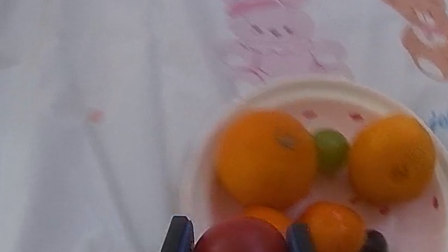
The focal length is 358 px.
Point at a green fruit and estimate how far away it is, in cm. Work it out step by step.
Position in the image: (330, 150)
Edges: (329, 129), (335, 173)
Span in the image = √((335 - 329)² + (173 - 129)²) = 44 px
Real span ≈ 3.0 cm
Distance = focal length · real span / span in the image = 358 · 3.0 / 44 = 24.4 cm
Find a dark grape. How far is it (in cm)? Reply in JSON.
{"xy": [373, 248], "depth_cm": 20.8}
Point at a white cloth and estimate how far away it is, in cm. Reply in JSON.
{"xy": [51, 93], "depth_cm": 24.3}
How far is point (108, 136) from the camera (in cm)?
23.6
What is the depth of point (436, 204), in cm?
23.2
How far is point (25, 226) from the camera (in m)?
0.19
